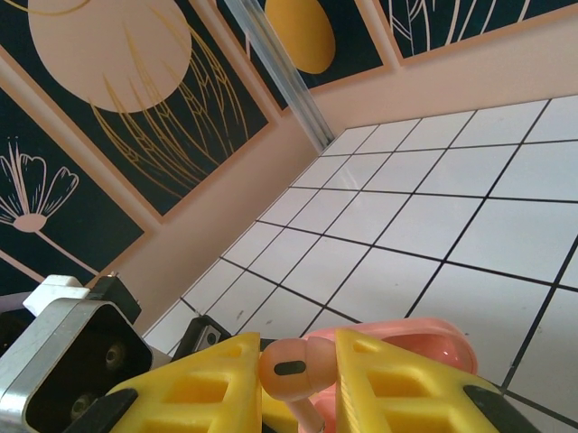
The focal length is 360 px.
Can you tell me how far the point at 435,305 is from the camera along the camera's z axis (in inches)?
13.24

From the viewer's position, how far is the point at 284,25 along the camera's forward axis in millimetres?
703

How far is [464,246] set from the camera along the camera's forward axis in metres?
0.370

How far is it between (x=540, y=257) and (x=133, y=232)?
613mm

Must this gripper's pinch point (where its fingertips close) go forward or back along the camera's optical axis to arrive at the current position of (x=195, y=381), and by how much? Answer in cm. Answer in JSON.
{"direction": "back", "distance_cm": 2.3}

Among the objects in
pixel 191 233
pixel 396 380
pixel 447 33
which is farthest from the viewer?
pixel 191 233

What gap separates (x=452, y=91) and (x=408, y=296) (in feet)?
1.232

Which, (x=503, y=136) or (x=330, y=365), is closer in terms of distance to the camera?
(x=330, y=365)

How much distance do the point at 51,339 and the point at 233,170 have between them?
2.161 ft

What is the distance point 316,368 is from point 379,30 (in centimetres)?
61.7

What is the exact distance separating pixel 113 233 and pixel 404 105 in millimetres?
574

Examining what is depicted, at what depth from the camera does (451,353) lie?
3.96 inches

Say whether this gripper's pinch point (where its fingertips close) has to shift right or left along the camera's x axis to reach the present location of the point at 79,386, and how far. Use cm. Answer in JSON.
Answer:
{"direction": "left", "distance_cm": 6.8}

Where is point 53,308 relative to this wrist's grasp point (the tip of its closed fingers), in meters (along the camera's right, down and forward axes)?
(-0.083, -0.004, 0.029)

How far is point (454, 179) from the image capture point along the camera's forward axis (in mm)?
461

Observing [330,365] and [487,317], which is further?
[487,317]

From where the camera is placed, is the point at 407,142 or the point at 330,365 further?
the point at 407,142

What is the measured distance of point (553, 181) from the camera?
1.209ft

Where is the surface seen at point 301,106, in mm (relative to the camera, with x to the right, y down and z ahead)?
(28, -258, 811)

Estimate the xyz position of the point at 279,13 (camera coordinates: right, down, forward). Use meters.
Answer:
(-0.018, -0.403, 0.691)

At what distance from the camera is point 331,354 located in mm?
86

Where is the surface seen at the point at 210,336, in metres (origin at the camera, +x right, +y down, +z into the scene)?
(-0.041, 0.061, 0.187)

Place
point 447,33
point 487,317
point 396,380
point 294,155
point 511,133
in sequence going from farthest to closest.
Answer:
point 294,155 → point 447,33 → point 511,133 → point 487,317 → point 396,380

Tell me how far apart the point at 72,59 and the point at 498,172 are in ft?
2.153

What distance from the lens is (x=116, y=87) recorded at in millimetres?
616

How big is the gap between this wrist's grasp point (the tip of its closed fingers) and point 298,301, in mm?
363

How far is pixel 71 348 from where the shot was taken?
4.27 inches
